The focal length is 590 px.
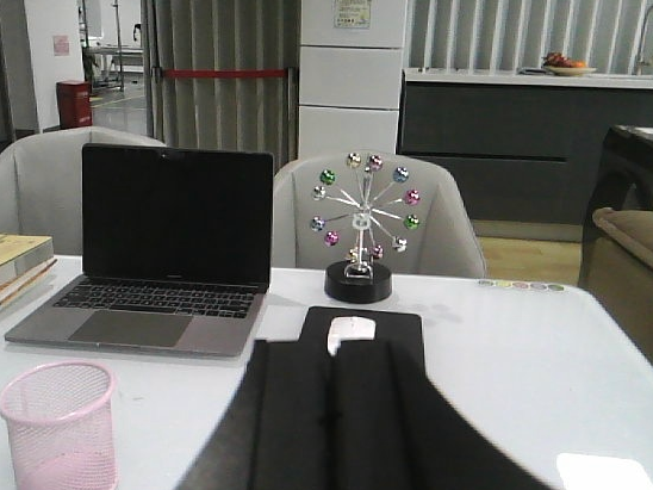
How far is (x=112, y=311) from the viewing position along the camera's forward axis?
32.03 inches

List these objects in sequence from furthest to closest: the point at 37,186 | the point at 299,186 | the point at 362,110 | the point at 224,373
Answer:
the point at 362,110 → the point at 37,186 → the point at 299,186 → the point at 224,373

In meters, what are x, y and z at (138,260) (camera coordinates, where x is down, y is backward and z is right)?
(0.024, -0.922, -0.295)

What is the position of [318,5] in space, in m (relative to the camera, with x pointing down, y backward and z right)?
(-1.290, -3.130, -0.042)

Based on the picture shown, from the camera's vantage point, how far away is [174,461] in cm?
55.6

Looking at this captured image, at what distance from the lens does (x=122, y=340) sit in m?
0.742

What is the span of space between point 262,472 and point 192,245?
85.6 centimetres

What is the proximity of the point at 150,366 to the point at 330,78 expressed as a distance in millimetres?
2783

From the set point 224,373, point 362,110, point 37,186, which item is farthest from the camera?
point 362,110

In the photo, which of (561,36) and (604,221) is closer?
(604,221)

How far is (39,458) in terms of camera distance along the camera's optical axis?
1.503 ft

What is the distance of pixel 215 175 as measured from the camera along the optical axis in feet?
2.918

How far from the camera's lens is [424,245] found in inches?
43.29

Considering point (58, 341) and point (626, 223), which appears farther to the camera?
point (626, 223)

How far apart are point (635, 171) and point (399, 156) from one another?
1158mm

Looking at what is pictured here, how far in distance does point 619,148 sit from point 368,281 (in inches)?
63.86

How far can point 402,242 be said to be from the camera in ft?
2.904

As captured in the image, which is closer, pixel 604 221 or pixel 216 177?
pixel 216 177

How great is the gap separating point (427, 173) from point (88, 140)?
75.4cm

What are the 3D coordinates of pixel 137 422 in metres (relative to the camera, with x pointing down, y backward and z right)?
(0.181, -0.608, -0.193)

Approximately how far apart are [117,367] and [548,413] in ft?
1.610

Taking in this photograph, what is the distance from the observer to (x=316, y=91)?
10.835ft

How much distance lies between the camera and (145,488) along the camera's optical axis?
20.68 inches
